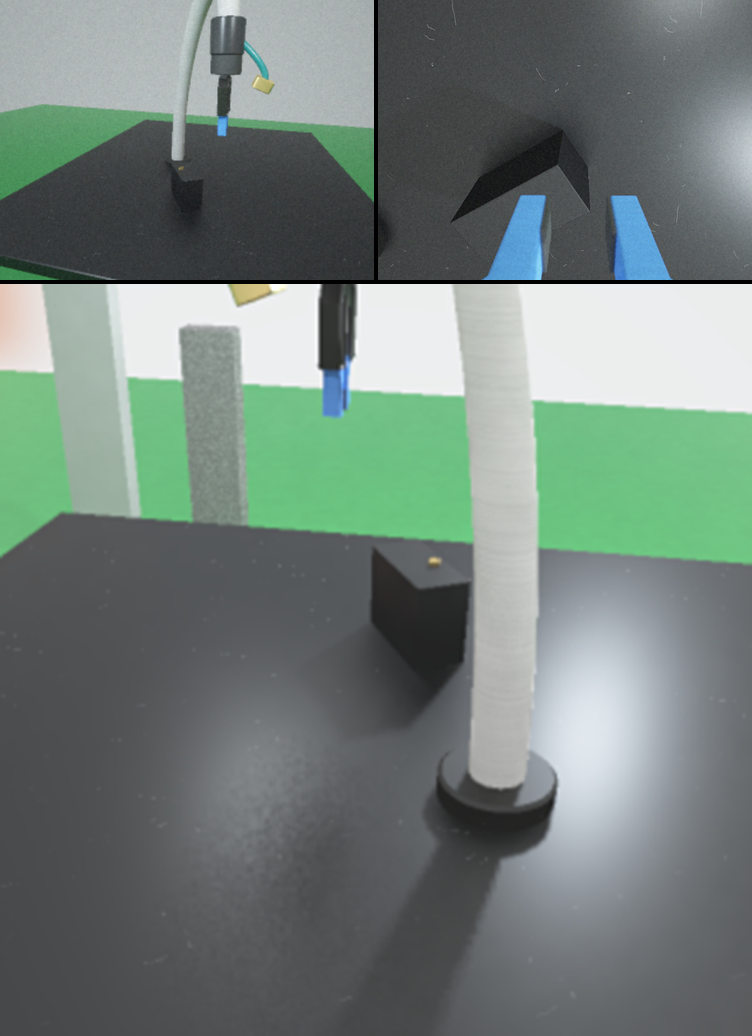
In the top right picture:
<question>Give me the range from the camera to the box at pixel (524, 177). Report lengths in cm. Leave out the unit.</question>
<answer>26.5</answer>
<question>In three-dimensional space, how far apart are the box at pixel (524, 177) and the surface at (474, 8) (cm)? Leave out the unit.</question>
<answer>16.3</answer>
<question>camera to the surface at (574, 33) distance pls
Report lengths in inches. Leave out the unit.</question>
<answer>11.3</answer>
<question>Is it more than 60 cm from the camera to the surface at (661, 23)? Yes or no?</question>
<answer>No.</answer>
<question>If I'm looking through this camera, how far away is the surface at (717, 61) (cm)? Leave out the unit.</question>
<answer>29.1</answer>
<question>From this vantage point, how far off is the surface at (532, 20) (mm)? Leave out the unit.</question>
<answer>286</answer>
